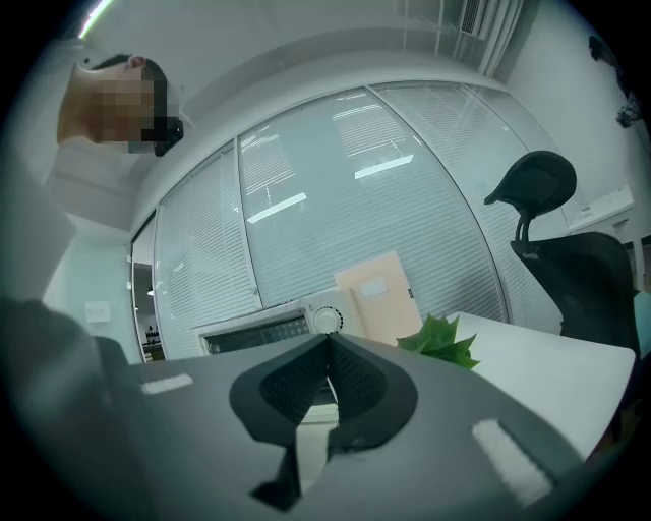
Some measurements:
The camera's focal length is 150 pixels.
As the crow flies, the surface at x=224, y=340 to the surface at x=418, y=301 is 655 mm.
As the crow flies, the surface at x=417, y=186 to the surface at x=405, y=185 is 58 mm.
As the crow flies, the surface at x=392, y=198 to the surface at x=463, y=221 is 342 mm.
